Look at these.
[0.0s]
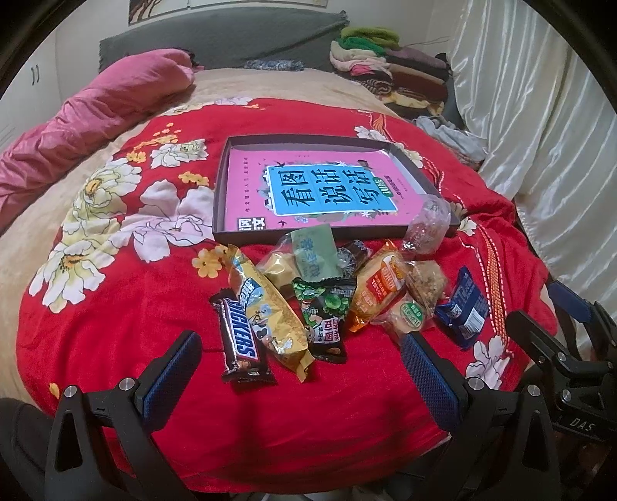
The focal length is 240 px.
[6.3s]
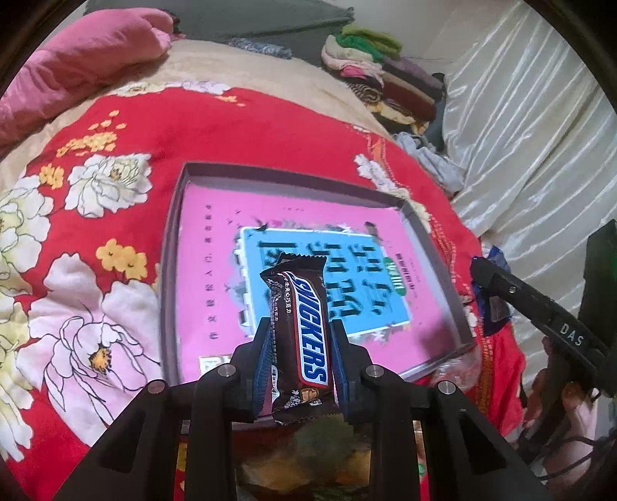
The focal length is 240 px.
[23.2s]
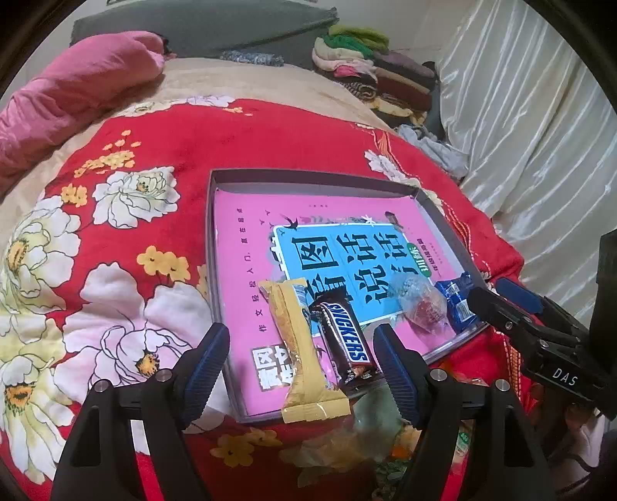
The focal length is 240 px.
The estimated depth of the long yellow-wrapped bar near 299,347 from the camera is 5 in.
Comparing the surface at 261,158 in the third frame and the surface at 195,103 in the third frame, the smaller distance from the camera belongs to the surface at 261,158 in the third frame.
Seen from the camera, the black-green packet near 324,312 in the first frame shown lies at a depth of 7 in.
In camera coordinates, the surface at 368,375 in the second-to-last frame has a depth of 3 in.
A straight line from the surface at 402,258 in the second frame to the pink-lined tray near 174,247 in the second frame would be 10 in long.
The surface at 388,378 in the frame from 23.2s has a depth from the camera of 4 in.
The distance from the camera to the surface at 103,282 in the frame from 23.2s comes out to 5 in.
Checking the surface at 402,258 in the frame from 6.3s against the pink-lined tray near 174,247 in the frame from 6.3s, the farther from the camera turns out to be the surface at 402,258 in the frame from 6.3s.
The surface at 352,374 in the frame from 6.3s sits 3 in from the camera.
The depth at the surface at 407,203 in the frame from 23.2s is 13 in.
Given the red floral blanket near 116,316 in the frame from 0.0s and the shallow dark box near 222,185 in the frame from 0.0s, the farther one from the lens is the shallow dark box.
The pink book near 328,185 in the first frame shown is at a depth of 12 in.
